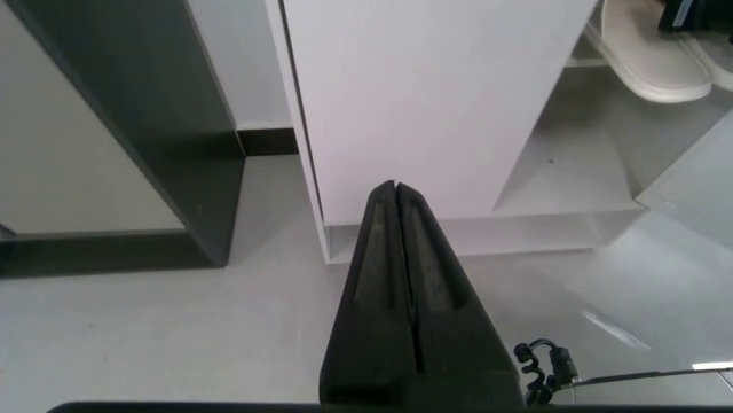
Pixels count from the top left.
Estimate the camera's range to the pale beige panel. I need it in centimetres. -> 38.1 cm.
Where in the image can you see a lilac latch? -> This image doesn't seem to have a lilac latch in it.
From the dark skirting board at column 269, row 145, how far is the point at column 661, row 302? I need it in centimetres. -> 71.4 cm.
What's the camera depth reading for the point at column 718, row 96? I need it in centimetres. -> 38.4 cm.
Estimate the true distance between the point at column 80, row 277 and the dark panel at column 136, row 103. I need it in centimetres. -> 38.0 cm.
